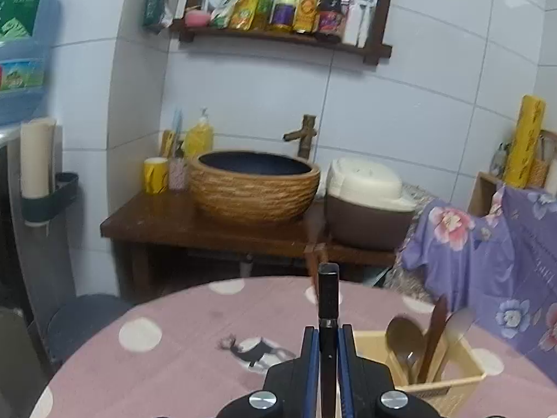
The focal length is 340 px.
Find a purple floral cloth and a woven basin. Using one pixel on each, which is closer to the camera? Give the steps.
Purple floral cloth: at (546, 276), depth ≈ 84.9 cm
Woven basin: at (255, 181), depth ≈ 76.9 cm
Comparison: 76.9 < 84.9
Closer to the camera: woven basin
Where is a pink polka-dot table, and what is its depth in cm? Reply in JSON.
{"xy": [154, 375], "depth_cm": 37.0}
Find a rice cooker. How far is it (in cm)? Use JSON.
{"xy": [369, 208], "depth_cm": 77.0}
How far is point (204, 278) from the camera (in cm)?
103.9
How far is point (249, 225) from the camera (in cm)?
85.2
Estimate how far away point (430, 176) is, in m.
1.285
